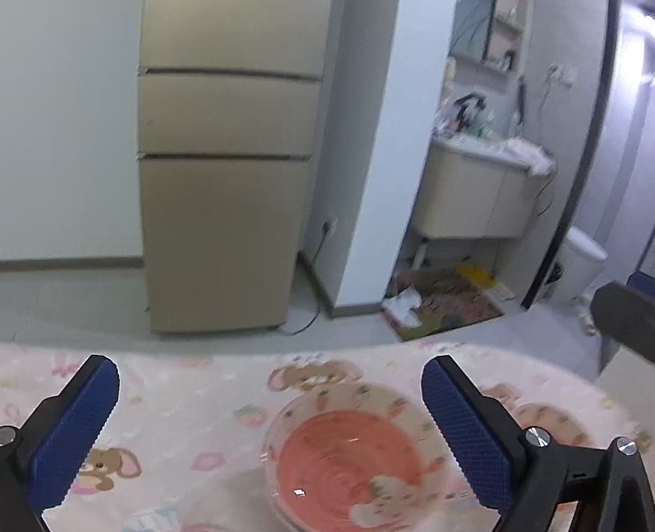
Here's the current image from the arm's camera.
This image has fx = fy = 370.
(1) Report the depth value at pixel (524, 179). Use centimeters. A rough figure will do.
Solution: 157 cm.
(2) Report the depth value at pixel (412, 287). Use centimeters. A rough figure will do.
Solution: 195 cm.
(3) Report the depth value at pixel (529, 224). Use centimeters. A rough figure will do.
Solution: 192 cm.
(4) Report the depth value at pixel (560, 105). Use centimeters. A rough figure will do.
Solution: 157 cm.
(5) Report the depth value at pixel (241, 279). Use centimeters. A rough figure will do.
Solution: 123 cm.
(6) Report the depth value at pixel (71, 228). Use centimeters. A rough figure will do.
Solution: 137 cm.
